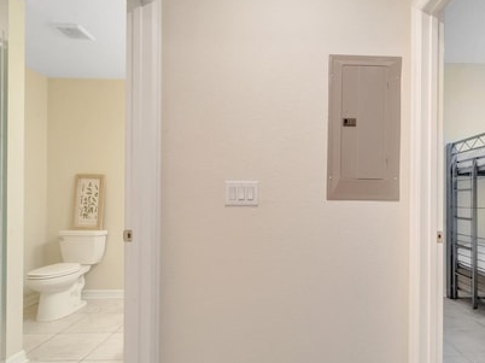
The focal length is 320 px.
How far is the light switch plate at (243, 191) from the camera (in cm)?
160.0
